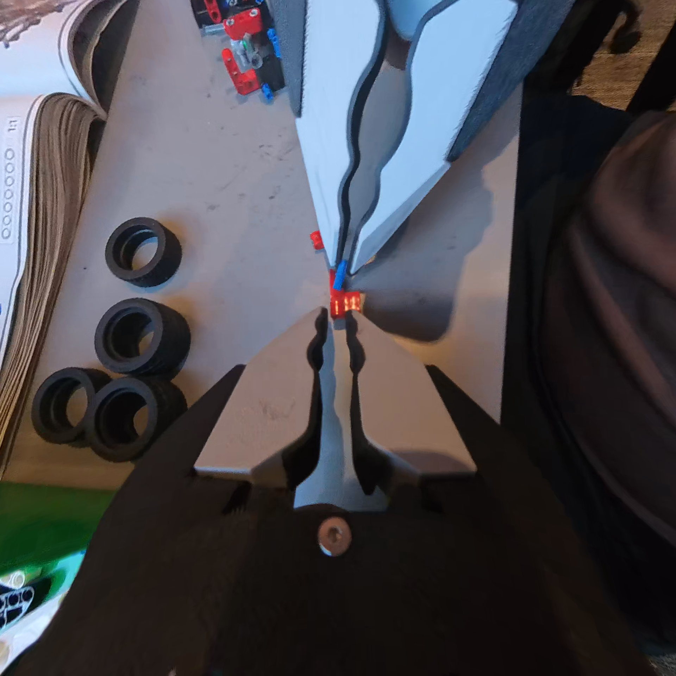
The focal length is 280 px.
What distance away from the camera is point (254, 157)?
0.631 ft

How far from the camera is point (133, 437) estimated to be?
16.1cm

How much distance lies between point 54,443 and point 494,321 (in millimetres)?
249

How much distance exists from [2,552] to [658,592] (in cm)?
36.5

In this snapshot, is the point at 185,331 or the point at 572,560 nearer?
the point at 572,560

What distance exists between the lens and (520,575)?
0.04 metres

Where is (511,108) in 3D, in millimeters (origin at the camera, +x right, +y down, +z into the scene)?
(105, -139, 172)

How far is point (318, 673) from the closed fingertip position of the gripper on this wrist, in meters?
0.13

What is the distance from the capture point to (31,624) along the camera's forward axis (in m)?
0.14

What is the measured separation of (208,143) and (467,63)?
7.06 inches

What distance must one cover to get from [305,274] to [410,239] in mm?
65

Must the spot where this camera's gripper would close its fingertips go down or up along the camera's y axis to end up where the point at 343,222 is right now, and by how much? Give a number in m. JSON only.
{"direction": "up", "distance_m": 0.038}

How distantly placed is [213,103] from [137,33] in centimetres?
11.0

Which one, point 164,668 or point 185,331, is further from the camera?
point 185,331

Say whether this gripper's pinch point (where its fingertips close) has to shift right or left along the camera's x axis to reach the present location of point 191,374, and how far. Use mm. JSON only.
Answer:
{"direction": "left", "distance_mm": 87}

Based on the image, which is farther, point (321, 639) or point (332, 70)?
point (332, 70)

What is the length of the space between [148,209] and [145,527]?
0.694 ft

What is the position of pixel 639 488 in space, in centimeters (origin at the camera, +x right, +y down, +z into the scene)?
(19.1, 9.5, 18.0)

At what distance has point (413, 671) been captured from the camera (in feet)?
0.12

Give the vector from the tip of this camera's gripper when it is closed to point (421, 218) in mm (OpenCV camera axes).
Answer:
(50, -55, 15)

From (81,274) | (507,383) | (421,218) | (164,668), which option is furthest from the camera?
(507,383)

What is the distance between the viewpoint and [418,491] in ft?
0.20

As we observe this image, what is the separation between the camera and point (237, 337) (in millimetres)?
169

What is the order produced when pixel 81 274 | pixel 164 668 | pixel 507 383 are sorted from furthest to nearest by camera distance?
pixel 507 383
pixel 81 274
pixel 164 668

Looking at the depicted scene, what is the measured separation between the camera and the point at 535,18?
0.271ft

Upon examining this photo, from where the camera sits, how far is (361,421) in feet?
0.25

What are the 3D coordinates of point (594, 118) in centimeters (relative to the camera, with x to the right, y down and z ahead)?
(23.2, -19.8, 25.6)
